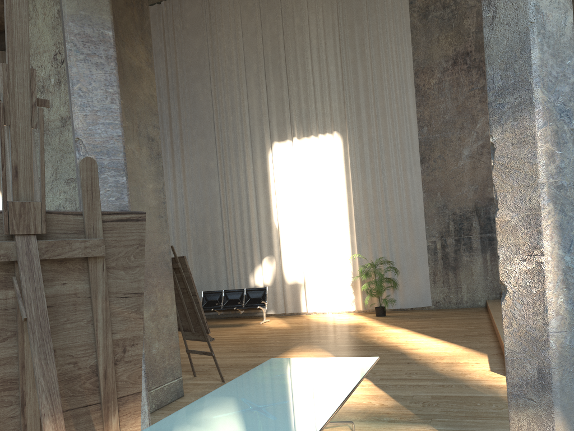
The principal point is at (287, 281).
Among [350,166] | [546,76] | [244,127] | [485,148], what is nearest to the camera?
[546,76]

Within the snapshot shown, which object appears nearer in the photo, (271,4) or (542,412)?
(542,412)

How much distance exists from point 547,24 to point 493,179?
79cm

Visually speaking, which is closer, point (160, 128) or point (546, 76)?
point (546, 76)

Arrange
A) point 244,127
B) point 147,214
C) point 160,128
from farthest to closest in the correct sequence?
point 160,128, point 244,127, point 147,214

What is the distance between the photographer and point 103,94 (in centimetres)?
345

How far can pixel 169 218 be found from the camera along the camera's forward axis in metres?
13.7

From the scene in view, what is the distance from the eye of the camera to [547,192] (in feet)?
8.11

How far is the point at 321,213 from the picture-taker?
1222cm

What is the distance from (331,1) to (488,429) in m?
11.2

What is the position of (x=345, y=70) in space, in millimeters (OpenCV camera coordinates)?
(1387, -5057, 11776)

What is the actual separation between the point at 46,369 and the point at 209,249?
1226cm

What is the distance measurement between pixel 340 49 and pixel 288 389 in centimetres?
1070

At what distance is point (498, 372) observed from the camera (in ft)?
17.3

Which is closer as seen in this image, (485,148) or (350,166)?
(485,148)

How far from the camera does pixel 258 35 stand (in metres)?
12.5

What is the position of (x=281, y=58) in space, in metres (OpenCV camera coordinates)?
(-0.15, -5.57, 12.26)

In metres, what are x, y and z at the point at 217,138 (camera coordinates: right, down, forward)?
(-1.82, -3.77, 12.97)

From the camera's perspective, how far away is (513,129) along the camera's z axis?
2.59m

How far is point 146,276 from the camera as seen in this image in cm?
490

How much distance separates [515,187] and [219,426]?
199 centimetres

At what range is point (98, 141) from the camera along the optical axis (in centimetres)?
343

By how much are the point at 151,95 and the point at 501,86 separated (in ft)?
12.3
